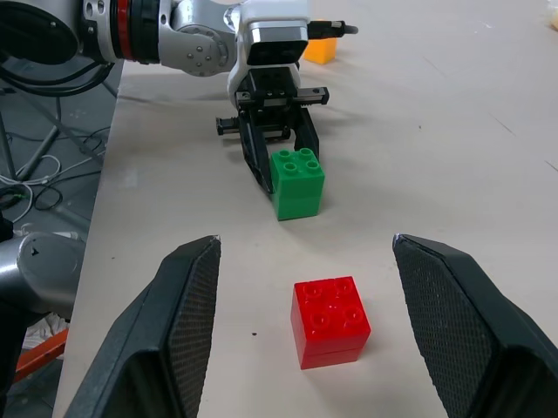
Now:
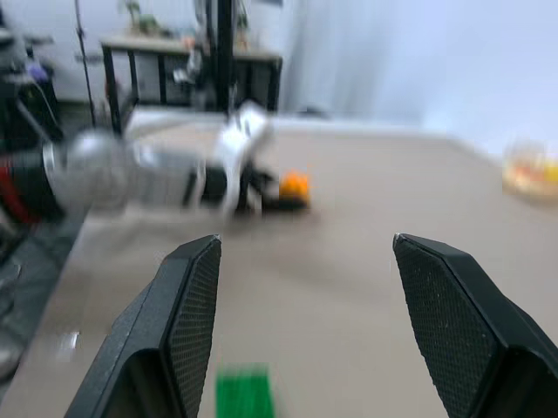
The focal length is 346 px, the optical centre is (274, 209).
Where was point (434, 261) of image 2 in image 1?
on the gripper
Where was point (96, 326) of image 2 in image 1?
[146, 161]
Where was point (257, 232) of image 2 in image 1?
hidden
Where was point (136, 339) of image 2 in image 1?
on the gripper
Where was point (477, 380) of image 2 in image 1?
on the gripper
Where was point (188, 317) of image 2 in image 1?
on the gripper
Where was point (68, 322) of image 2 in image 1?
[120, 160]
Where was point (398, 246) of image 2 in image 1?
on the gripper
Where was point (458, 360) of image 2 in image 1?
on the gripper
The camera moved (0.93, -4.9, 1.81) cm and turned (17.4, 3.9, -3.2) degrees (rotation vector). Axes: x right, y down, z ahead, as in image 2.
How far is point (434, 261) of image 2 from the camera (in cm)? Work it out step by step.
Match in image 1: it moves with the camera, so can't triangulate
Estimated depth ≈ 7.9 cm
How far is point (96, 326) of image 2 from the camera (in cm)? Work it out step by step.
Match in image 1: (146, 161)
Lens distortion: small
Without the rotation = (146, 161) rotated by (-17.4, -3.9, 3.2) degrees = (118, 259)
Shift in y = 259 − 326 = -67 px
Pixels from centre = 259 − 209 = 50 px
Depth = (focal length × move down − pixels from centre × move ahead) / shift = (346 × (-4.9) − 50 × 1.81) / (-67) = (-1695.4 − 90.5) / (-67) = -1785.9 / (-67) = 26.7 cm
